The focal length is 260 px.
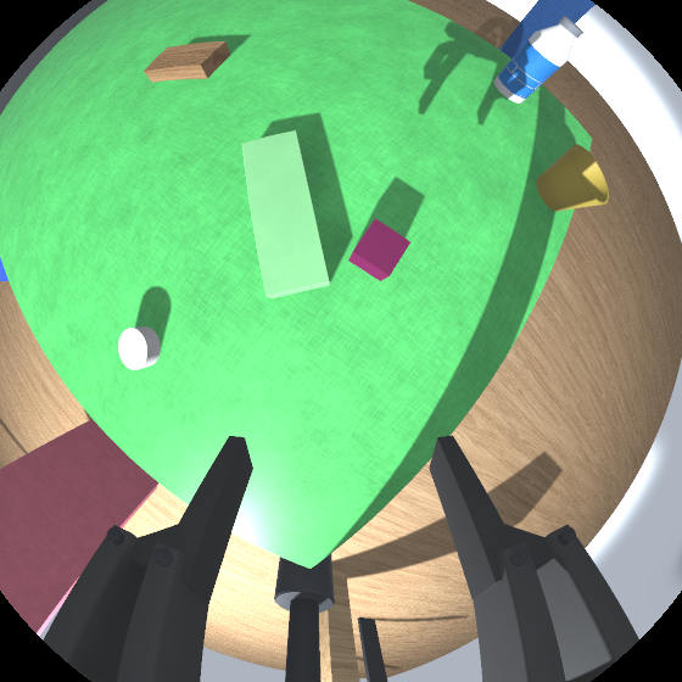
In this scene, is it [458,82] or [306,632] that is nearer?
[306,632]

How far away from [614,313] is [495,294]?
2157mm

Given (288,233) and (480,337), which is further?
(480,337)

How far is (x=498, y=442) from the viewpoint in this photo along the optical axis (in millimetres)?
1207

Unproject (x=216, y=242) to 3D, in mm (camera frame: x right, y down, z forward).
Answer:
(-116, -91, 214)

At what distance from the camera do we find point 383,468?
0.810 ft

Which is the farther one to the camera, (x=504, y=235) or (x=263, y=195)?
(x=504, y=235)

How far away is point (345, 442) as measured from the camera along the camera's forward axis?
24.1 cm

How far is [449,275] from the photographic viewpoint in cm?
23.2

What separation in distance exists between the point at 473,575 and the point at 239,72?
449 mm

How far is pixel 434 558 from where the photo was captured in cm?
128.3

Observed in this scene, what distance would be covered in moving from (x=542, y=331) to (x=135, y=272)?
1.638 meters

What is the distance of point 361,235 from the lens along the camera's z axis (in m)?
0.223

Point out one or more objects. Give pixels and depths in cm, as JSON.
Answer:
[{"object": "cap", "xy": [139, 347], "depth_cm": 19.5}, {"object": "cube", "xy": [379, 250], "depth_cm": 19.2}, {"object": "block", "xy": [283, 216], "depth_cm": 19.1}, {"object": "cup", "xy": [569, 184], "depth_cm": 17.3}]

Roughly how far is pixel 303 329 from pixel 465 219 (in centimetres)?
19.5

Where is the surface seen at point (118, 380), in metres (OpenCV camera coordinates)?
(-0.248, 0.044, 0.218)

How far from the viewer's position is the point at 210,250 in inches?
8.42

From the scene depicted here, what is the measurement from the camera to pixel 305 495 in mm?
245
